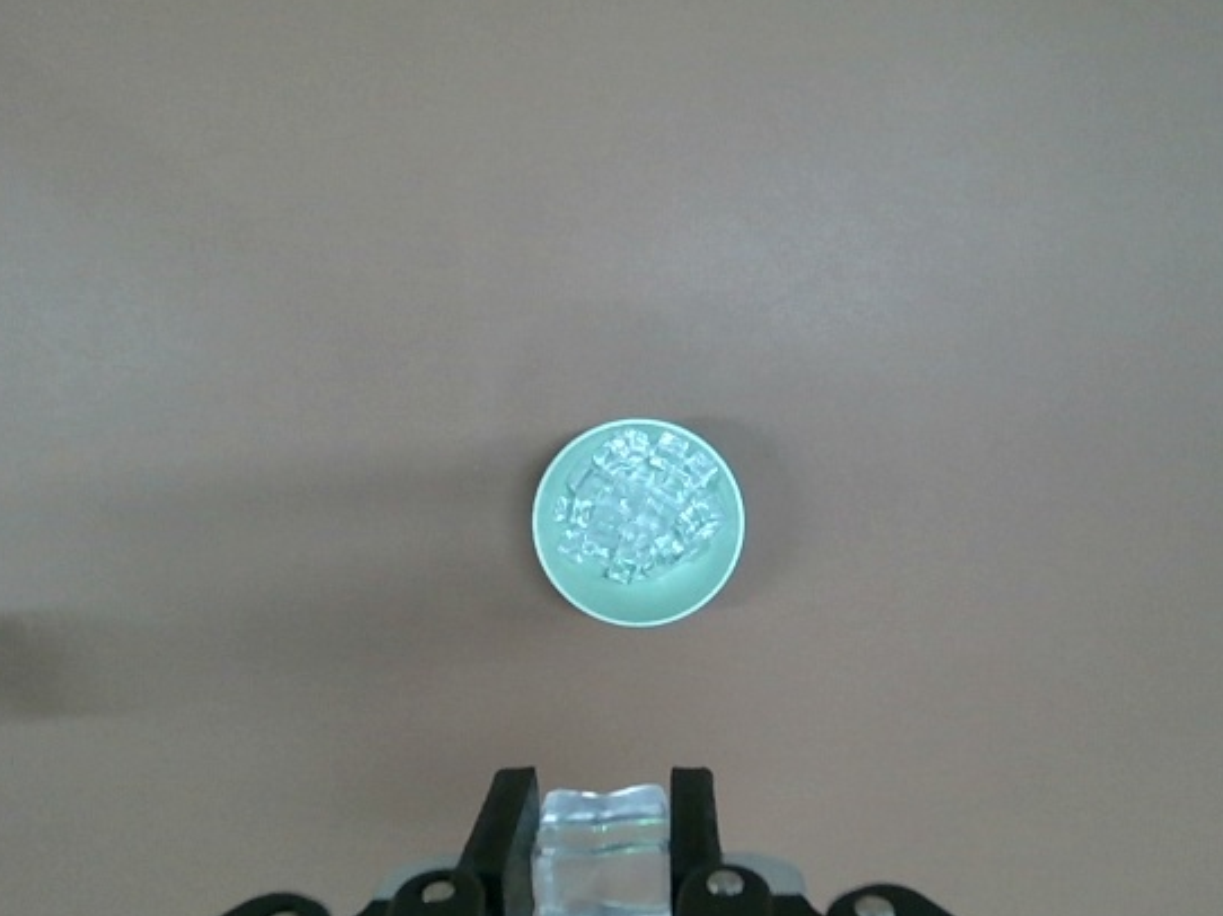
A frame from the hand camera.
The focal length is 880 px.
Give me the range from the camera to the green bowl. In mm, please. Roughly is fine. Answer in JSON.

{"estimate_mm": 578}

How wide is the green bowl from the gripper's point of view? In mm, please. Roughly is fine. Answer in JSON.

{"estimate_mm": 135}

